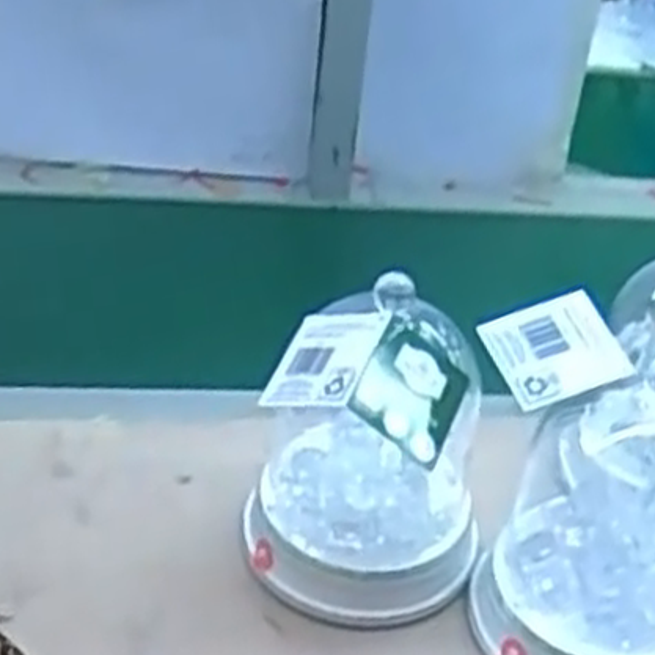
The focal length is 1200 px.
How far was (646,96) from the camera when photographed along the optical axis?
62.30 inches

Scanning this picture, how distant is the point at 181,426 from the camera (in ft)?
2.905

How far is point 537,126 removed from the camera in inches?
49.06

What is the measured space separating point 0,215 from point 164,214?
0.156 meters

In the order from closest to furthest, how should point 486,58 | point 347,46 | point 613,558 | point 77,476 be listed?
point 613,558 → point 77,476 → point 347,46 → point 486,58

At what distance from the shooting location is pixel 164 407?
0.919m

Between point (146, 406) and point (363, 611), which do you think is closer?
point (363, 611)

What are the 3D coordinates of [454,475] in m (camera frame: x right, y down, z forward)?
(0.084, 0.097, 0.795)

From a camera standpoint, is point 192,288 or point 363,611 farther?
point 192,288

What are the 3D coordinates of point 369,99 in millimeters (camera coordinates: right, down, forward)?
(42, -225, 1178)

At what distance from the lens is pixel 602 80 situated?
5.243 ft

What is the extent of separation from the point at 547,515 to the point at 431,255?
540mm

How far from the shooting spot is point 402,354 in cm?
68.2

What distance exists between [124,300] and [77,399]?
330mm

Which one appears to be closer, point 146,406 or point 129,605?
point 129,605

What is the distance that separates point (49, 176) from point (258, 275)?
0.230 m

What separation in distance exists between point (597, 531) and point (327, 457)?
0.595 ft

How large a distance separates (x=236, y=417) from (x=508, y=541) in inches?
9.08

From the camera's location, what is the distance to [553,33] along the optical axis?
3.749ft

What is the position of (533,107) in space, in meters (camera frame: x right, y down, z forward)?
(0.215, -0.229, 1.238)

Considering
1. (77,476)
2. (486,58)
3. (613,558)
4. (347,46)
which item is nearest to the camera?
(613,558)

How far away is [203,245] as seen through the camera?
1.219m

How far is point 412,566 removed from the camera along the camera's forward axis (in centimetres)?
75.3
